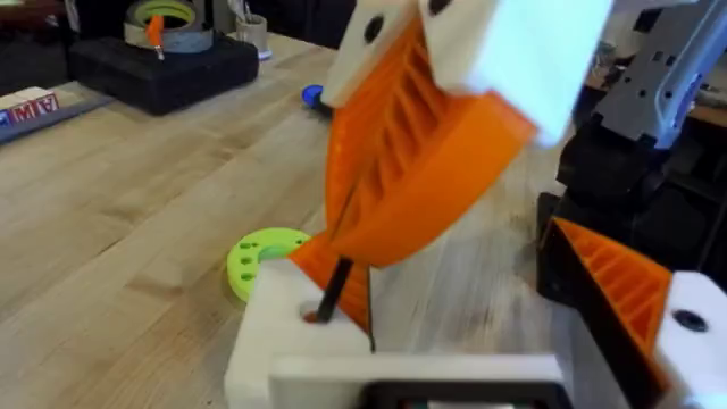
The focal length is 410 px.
Depth of the point at [150, 202] from the viewer? In cm, please.
Around 42.9 centimetres.
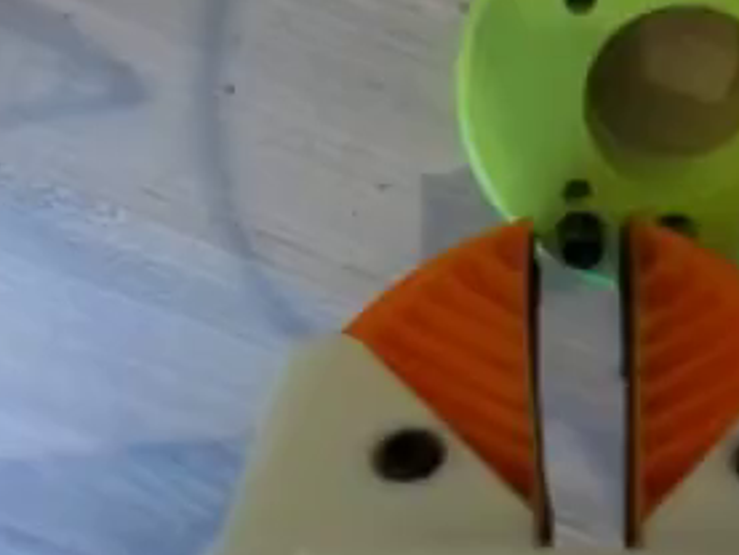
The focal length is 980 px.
Depth of the vegetable seen at [689, 44] from the viewer? In cm, please.
Around 18.8 centimetres.
